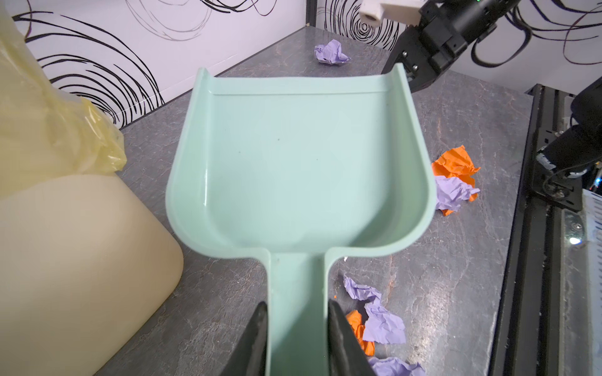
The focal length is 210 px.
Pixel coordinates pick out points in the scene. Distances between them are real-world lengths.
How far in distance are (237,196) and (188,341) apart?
0.716 feet

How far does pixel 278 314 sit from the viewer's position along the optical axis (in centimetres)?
8.2

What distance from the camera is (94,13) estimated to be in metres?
0.38

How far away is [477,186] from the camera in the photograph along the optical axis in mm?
377

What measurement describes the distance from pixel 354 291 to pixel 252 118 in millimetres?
237

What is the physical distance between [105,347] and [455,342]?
0.39m

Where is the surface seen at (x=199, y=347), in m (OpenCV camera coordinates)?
(-0.116, 0.171, 0.245)

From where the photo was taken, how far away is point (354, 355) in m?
0.07

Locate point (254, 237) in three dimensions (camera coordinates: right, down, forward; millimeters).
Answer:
(-27, 27, 129)

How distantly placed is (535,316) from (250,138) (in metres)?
0.40

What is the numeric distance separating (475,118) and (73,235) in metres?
0.68

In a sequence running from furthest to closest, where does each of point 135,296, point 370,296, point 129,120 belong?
point 129,120 > point 370,296 > point 135,296

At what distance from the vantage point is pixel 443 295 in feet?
0.91

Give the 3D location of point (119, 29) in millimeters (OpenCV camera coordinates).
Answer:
(-356, -301, 417)

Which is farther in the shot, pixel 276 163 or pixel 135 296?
pixel 135 296

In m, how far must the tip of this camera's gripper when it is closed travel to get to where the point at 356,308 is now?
0.21

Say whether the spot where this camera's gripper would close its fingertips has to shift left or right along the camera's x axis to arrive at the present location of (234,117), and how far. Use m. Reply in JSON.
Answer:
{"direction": "left", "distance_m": 0.045}

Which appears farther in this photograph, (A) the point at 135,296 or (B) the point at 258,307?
(A) the point at 135,296

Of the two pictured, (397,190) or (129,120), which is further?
(129,120)

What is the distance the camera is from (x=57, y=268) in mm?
139

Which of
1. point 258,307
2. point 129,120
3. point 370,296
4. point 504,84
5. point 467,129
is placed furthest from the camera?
point 504,84

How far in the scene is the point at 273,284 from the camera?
85 mm

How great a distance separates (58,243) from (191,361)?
185mm

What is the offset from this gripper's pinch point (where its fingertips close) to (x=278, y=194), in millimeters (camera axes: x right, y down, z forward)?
(-12, -49, 41)

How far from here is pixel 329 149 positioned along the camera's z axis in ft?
0.47

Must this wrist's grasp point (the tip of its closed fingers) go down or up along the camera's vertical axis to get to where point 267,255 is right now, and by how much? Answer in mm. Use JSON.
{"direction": "up", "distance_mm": 27}

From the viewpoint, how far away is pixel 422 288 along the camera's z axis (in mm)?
283
